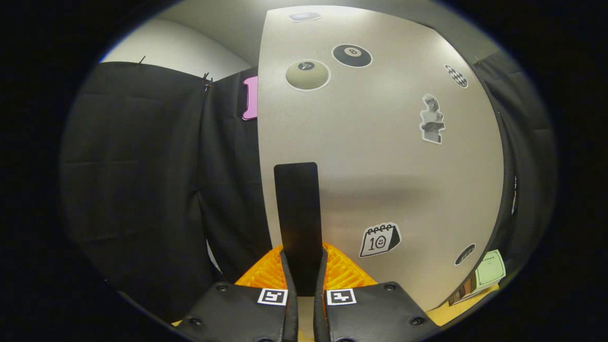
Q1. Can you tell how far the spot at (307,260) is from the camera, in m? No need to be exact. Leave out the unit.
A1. 0.12

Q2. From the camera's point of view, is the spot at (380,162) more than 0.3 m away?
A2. no

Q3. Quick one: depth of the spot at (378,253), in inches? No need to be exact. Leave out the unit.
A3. 6

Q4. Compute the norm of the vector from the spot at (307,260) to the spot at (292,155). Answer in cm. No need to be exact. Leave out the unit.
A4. 10

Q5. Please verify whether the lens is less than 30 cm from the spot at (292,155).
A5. yes

